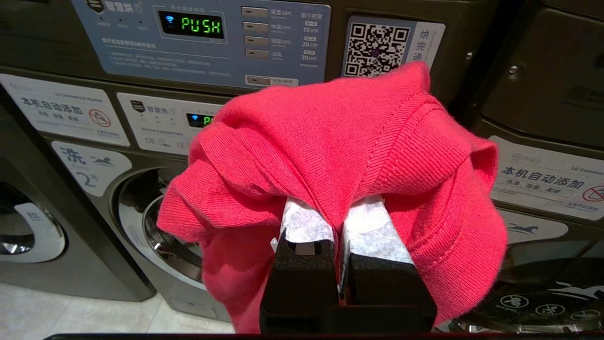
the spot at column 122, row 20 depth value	13.5in
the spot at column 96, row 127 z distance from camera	19.1in
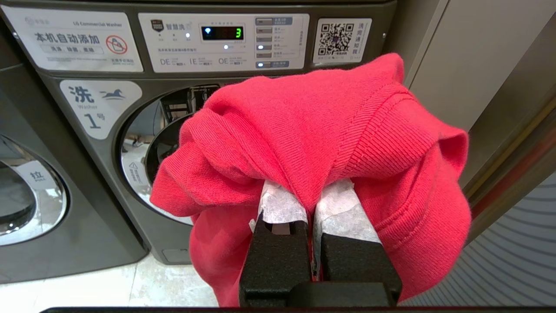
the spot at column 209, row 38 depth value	19.5in
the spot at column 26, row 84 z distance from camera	22.6in
